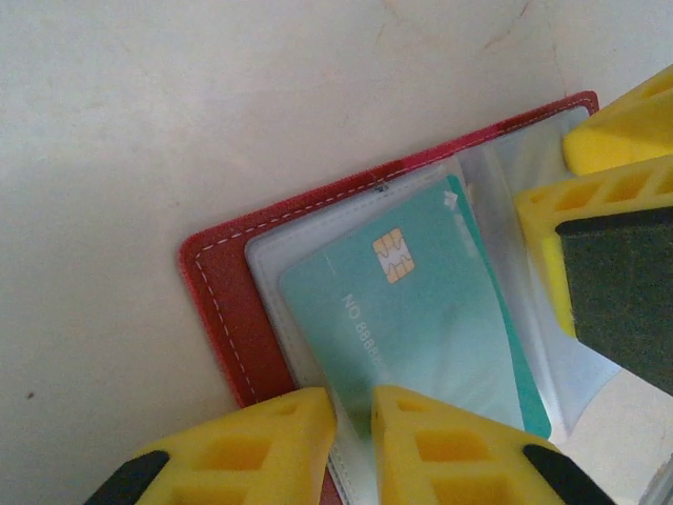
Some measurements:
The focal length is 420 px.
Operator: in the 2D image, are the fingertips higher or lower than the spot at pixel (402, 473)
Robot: Higher
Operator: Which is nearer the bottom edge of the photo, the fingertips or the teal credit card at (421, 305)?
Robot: The fingertips
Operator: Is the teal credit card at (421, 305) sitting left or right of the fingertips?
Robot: Right
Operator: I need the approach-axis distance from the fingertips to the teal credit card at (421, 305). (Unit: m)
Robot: 0.016 m
